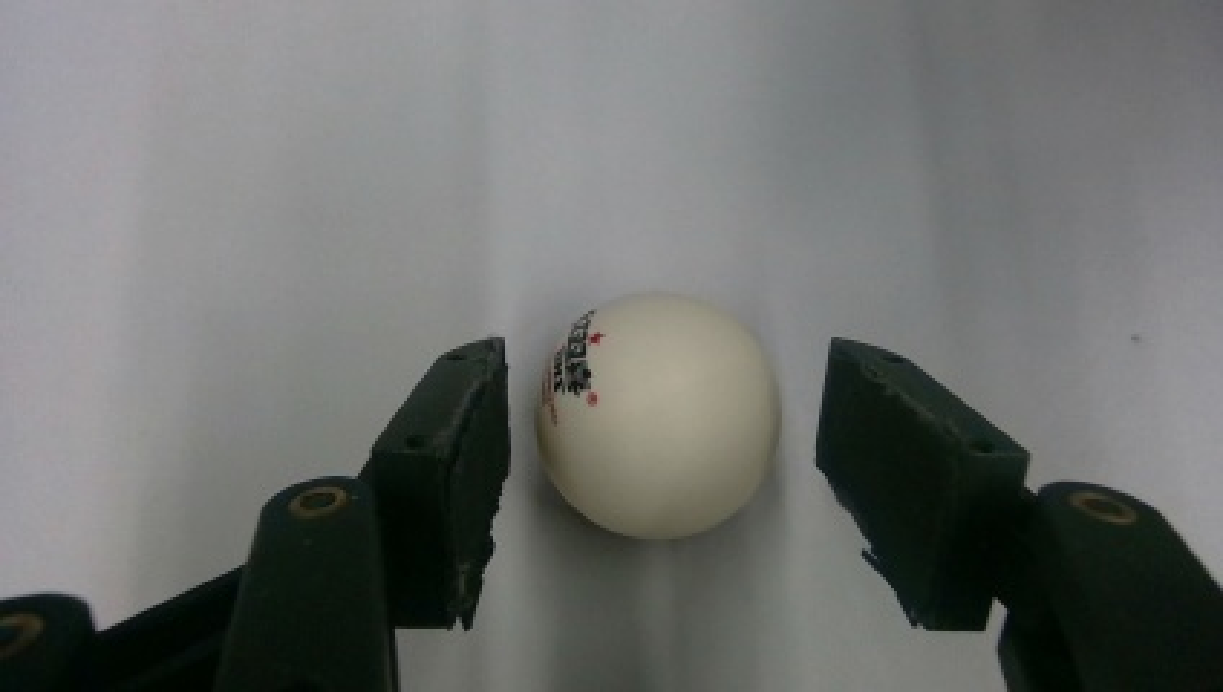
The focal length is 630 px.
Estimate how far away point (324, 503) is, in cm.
6.3
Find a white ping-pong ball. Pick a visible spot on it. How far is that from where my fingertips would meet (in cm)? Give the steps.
Where the fingertips would meet: at (665, 387), depth ≈ 11.4 cm
White ping-pong ball: at (656, 433), depth ≈ 9.1 cm
Forward = object depth - fingertip depth = 9.1 - 11.4 = -2.3 cm
Right of the fingertips ≈ -0.3 cm
Down from the fingertips ≈ 0.5 cm
Straight-line distance = √(forward² + right² + down²) = √((-2.3)² + (-0.3)² + 0.5²) = 2.4 cm
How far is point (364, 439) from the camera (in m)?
0.131
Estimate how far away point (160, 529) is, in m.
0.129
